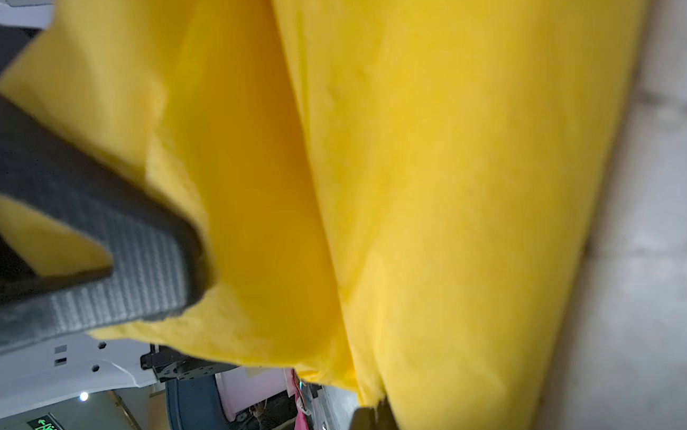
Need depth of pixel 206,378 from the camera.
roughly 27.4in

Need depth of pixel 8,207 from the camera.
roughly 3.0in

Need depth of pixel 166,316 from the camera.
roughly 2.7in

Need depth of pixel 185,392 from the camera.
roughly 26.5in

